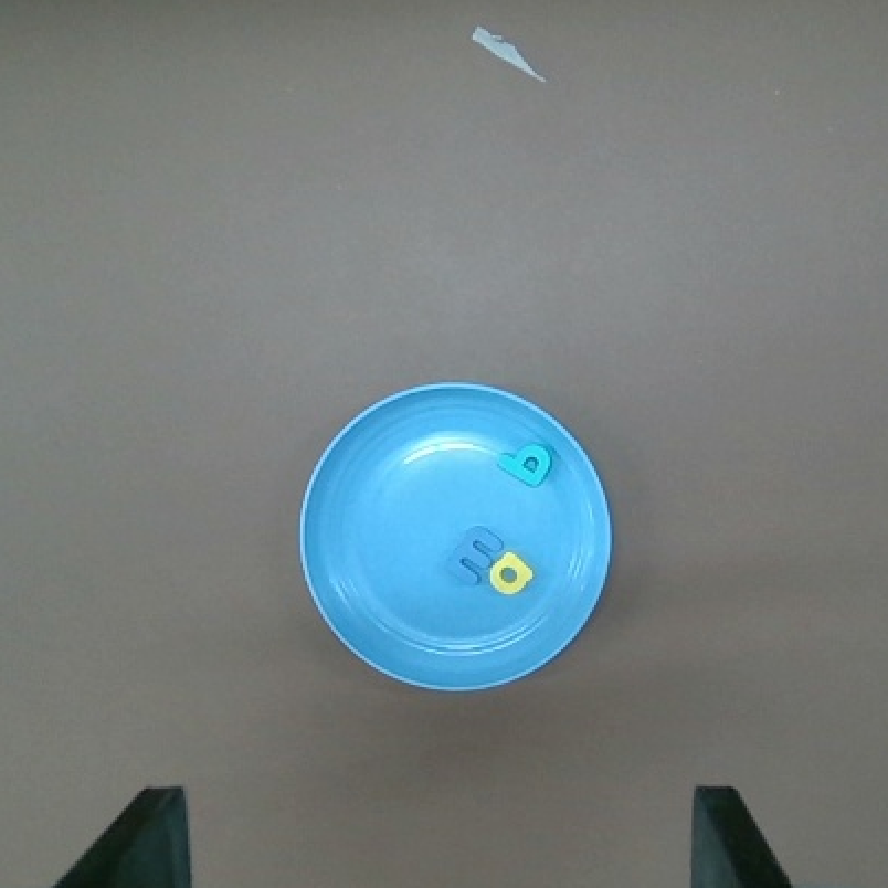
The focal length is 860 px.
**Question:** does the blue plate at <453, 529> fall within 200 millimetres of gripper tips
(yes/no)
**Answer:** No

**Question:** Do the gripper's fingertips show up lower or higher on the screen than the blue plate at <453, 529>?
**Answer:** Lower

